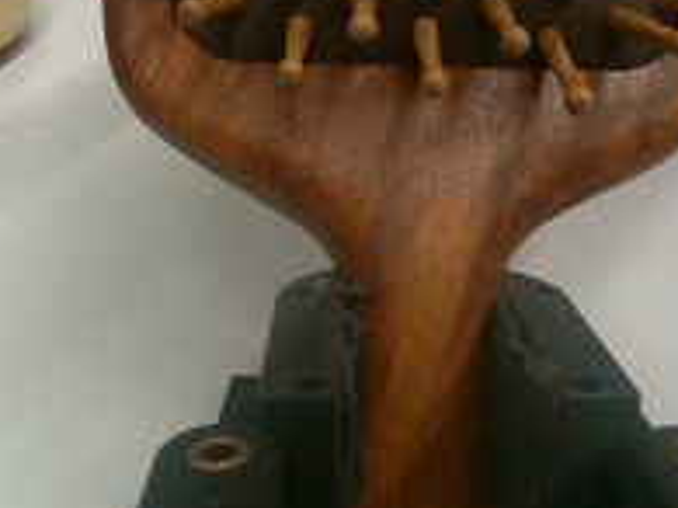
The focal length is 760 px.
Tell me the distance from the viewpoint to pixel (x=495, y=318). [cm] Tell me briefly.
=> The distance from the camera to pixel (x=495, y=318) is 8.3 cm.
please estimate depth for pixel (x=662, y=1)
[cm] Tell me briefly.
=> The estimated depth of pixel (x=662, y=1) from the camera is 8.4 cm.
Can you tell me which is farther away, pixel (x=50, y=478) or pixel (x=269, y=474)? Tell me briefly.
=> Comparing pixel (x=269, y=474) and pixel (x=50, y=478), the more distant object is pixel (x=50, y=478).
